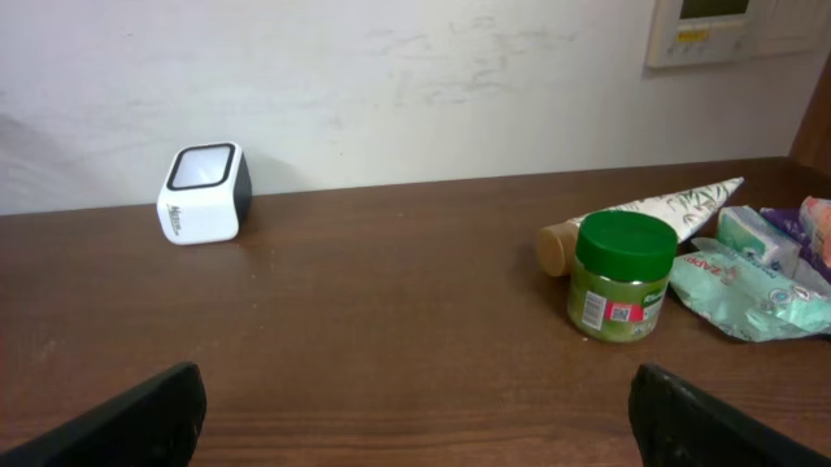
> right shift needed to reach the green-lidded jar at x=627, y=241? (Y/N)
Y
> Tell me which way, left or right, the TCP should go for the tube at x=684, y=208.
right
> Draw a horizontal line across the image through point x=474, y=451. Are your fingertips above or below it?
above
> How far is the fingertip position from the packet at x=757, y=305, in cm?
32.0 cm
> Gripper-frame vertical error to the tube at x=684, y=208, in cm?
down by 7.8 cm
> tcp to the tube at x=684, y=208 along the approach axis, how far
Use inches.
12.4 in
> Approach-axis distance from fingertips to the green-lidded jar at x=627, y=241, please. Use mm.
195 mm
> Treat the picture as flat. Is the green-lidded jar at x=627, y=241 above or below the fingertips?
above
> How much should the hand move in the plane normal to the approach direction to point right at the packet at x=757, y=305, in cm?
right by 24.6 cm, down by 10.0 cm
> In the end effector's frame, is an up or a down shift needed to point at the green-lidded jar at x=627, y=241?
down
